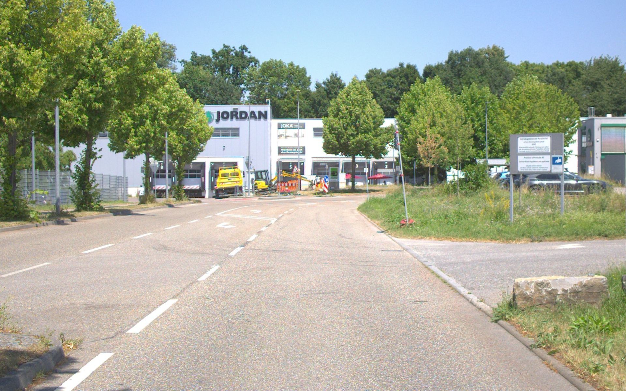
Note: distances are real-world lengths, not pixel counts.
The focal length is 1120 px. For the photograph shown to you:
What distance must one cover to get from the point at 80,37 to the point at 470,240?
1354 centimetres

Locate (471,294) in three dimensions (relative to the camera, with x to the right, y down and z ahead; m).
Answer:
(2.16, 1.38, 15.05)

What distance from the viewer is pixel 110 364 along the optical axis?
29.8 ft

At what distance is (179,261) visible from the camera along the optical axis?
817 inches

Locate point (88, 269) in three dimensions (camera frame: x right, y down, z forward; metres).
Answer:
(-3.69, 1.29, 18.53)

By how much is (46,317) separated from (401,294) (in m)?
5.23

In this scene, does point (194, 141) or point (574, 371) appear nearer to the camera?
point (574, 371)

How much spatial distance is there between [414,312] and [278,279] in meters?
4.60

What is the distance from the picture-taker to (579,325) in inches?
432

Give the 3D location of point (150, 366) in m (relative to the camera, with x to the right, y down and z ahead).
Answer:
(-1.29, 1.41, 9.03)

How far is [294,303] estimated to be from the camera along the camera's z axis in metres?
13.9

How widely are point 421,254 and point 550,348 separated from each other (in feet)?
45.5

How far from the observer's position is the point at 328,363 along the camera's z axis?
9205 millimetres

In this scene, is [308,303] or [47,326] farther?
[308,303]

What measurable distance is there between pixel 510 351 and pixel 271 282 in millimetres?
6994

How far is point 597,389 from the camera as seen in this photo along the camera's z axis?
26.4 ft

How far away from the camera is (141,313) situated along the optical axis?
1247cm

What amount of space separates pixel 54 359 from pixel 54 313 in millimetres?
4019

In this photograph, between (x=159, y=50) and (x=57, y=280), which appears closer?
(x=57, y=280)

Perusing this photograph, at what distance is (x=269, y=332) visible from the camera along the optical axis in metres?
11.2

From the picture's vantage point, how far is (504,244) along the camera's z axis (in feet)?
87.5

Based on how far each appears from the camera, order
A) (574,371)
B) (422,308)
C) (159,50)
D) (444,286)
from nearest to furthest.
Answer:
1. (574,371)
2. (422,308)
3. (444,286)
4. (159,50)

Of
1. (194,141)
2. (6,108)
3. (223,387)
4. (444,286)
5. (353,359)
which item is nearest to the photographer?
(223,387)
